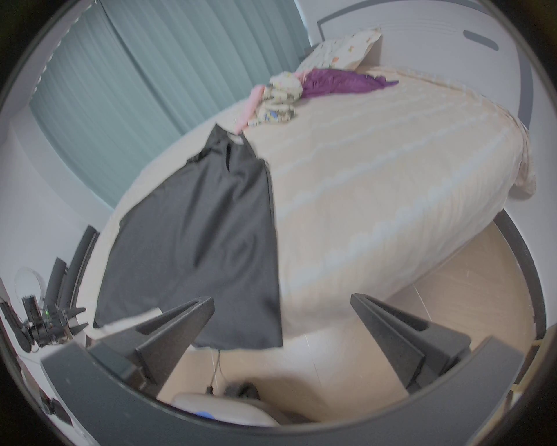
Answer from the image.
**Quick check: how far is point (x=231, y=198) from point (x=403, y=196) in centimetres? Leave out the unit.**
22.1

**What's the depth of point (x=305, y=316) in this frame in centimetres? Leave out the unit.**
14.7

**Which one's further back, point (x=167, y=301) or point (x=403, y=196)?**
point (x=167, y=301)

